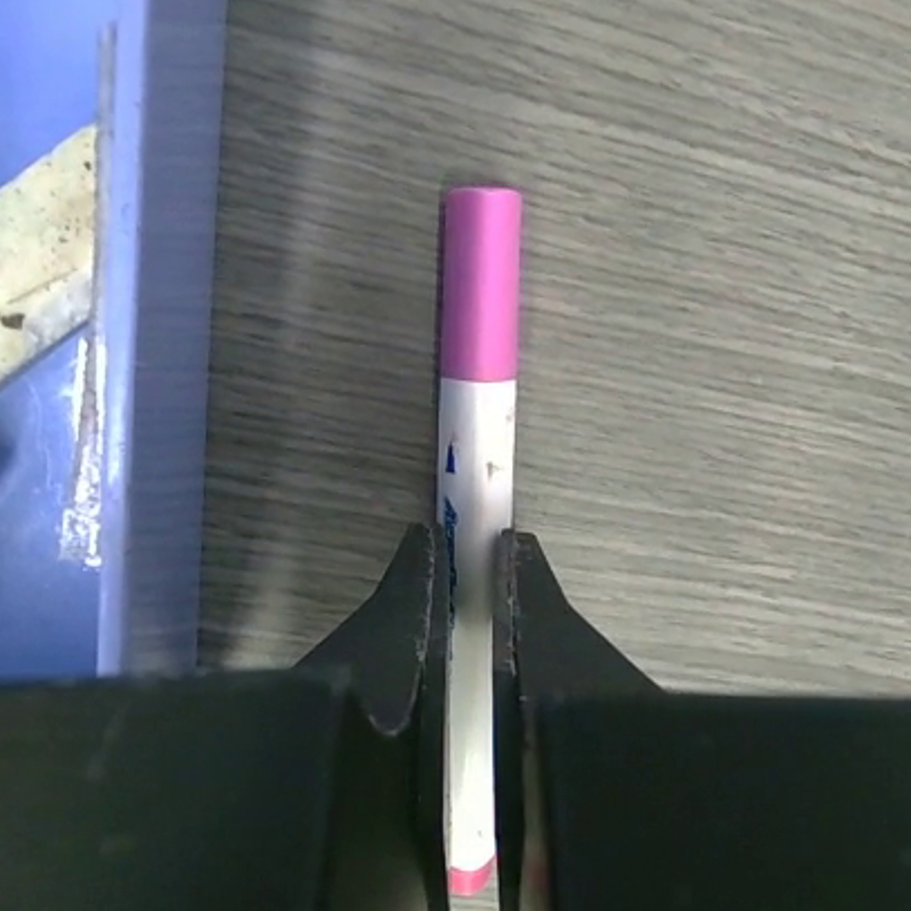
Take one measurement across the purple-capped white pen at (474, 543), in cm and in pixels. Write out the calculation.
True size ≈ 12.6 cm
Edges: (466, 894), (483, 189)
Apparent size = √((483 - 466)² + (894 - 189)²) = 705 px
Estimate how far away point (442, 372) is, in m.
0.146
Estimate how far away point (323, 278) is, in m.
0.144
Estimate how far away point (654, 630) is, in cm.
16.4
